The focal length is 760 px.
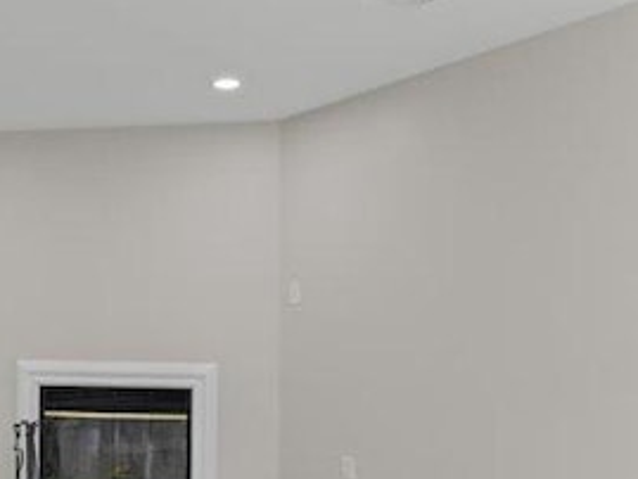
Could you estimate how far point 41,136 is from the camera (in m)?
4.89

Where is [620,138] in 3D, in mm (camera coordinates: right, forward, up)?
(1189, 3448, 385)

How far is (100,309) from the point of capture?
4740 millimetres

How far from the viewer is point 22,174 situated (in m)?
4.84

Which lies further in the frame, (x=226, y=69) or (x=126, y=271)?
(x=126, y=271)

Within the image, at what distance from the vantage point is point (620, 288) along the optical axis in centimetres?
338

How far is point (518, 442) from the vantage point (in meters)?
3.60

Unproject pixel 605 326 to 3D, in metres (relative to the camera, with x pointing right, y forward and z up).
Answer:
(1.16, 3.40, -0.38)

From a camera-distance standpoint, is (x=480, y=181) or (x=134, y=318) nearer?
(x=480, y=181)

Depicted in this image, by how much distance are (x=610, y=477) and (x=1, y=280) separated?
362 centimetres

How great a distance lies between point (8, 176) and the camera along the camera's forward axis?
4837mm

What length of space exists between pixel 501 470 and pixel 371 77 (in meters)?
2.08

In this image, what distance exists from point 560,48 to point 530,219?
0.74 m

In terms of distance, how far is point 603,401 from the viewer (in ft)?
11.0

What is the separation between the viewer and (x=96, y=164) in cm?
487

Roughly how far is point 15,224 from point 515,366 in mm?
3157

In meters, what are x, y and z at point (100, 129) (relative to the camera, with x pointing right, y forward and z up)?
(-1.42, 4.89, 0.71)

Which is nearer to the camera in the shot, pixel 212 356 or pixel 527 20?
pixel 527 20

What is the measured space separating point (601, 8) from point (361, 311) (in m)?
1.80

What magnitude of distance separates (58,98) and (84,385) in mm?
1768

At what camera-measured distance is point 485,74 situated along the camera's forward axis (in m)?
3.95
